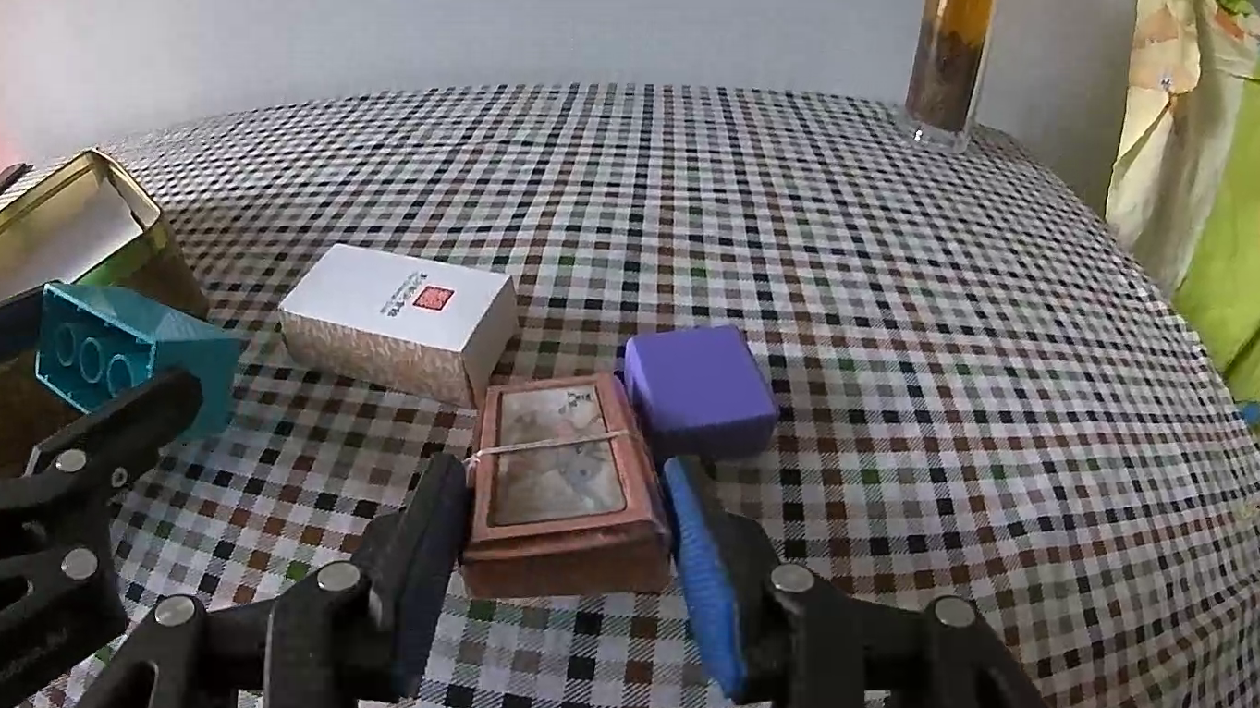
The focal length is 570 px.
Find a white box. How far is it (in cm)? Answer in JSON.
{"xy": [412, 324], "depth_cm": 16.6}
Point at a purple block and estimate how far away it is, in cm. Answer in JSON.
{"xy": [694, 384], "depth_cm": 15.4}
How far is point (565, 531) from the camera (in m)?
0.100
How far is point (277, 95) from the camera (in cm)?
41.9
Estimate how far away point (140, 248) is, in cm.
17.1
